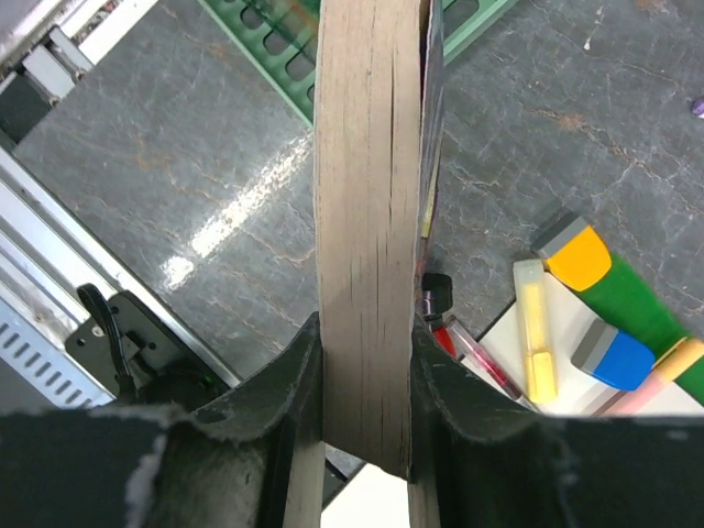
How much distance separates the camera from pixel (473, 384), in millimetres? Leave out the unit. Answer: 90
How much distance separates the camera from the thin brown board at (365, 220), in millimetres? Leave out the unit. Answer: 109
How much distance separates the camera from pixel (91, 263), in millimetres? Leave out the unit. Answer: 382
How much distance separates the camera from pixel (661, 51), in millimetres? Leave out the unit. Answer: 347
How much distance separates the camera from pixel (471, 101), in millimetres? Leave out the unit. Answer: 356
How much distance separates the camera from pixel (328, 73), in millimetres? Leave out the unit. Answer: 108
